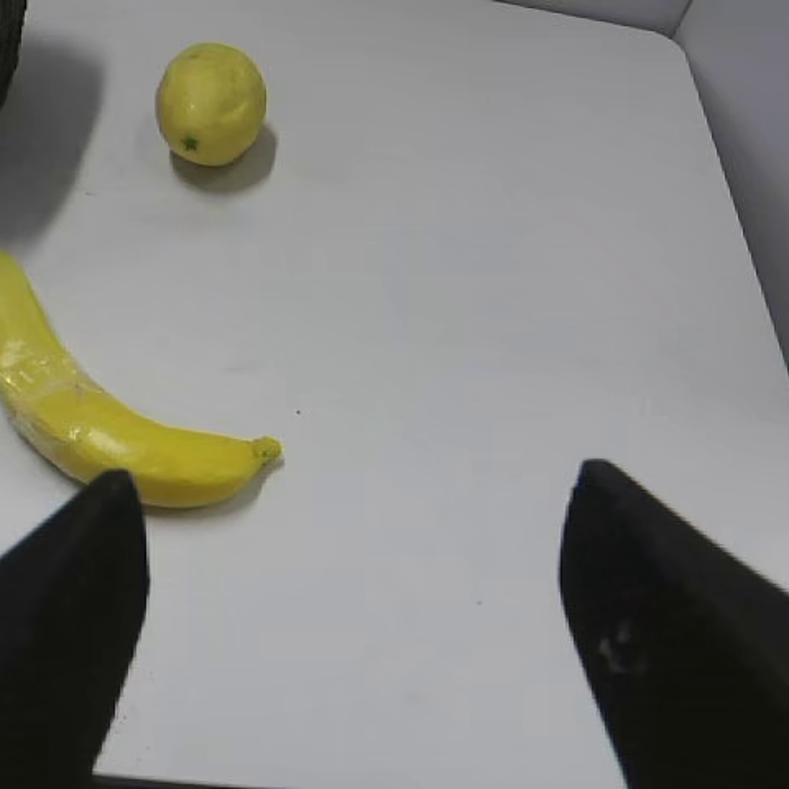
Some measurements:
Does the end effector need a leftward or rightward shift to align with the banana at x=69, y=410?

left

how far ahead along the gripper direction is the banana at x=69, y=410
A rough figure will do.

22 centimetres

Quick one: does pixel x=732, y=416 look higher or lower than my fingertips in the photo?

higher

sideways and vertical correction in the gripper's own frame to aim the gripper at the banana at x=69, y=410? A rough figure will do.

left: 12 centimetres; down: 9 centimetres

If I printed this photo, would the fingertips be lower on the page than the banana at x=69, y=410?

yes

